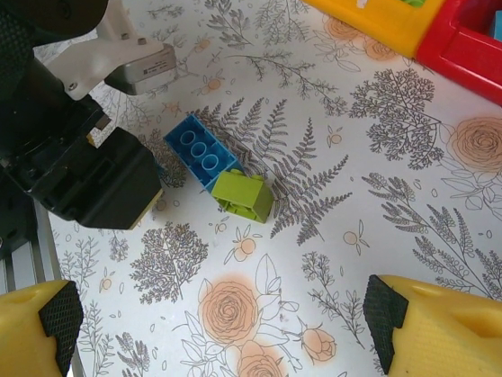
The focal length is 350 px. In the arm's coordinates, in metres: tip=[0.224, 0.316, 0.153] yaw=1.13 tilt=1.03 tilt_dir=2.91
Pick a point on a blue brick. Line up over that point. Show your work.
Blue brick: pixel (201, 151)
Spot straight below the gripper: (301, 338)
Error right in the image ≈ -0.056 m
Error up in the image ≈ 0.131 m
Image right, in the arm's axes = (cos(yaw), sin(yaw)) = (cos(1.13), sin(1.13)) = (0.427, 0.904)
Image up, in the arm's axes = (-sin(yaw), cos(yaw)) = (-0.904, 0.427)
Move = error right * image right + error up * image up = -0.056 * (0.427, 0.904) + 0.131 * (-0.904, 0.427) = (-0.142, 0.005) m
New position = tip + move = (0.224, 0.316) + (-0.142, 0.005) = (0.082, 0.321) m
Length of the move = sqrt((-0.142)^2 + 0.005^2) = 0.142 m
Lined up to begin with (within 0.02 m)? 0.142 >= 0.02, so no
